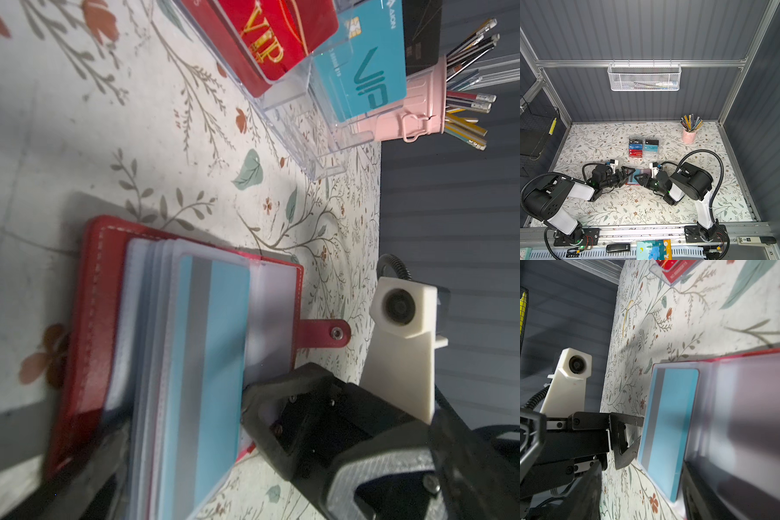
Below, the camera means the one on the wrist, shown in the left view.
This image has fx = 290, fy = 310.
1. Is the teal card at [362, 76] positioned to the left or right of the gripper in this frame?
right
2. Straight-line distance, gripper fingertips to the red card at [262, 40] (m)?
~0.156m
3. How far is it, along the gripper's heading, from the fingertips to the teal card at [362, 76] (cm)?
~17.5cm
